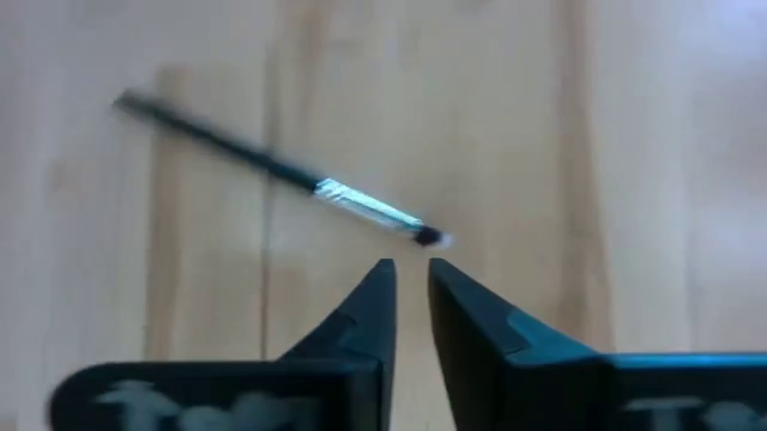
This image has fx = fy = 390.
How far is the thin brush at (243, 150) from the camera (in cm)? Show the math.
Actual size ≈ 14.7 cm
Edge pixels: (122, 95), (450, 245)
Apparent size = √((450 - 122)² + (245 - 95)²) = 361 px
Distance = focal length · actual size / apparent size = 390 · 14.7 / 361 = 15.9 cm
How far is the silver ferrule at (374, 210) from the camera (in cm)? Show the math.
Actual size ≈ 4.5 cm
Edge pixels: (317, 185), (418, 229)
Apparent size = √((418 - 317)² + (229 - 185)²) = 110 px
Distance = focal length · actual size / apparent size = 390 · 4.5 / 110 = 16.0 cm
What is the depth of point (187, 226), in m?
0.16
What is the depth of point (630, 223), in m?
0.17
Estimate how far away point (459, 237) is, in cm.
16.5
